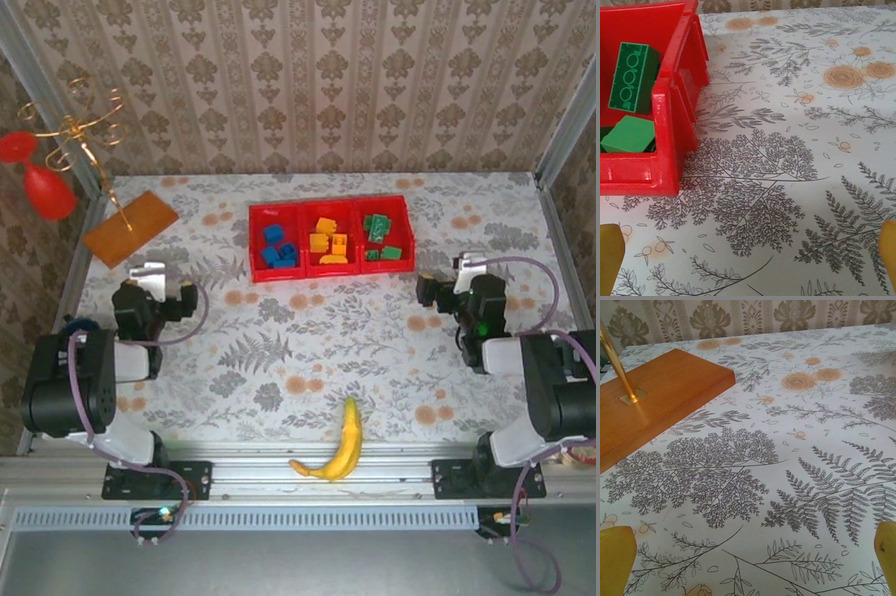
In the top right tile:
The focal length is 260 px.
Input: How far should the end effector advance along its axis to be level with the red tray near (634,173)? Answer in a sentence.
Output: Along the gripper's pointing direction, the red tray near (634,173) lies ahead of the fingertips by 7.2 cm.
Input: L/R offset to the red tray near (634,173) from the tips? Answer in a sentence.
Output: For the fingers to line up with the red tray near (634,173), the hand should shift 7.5 cm to the left.
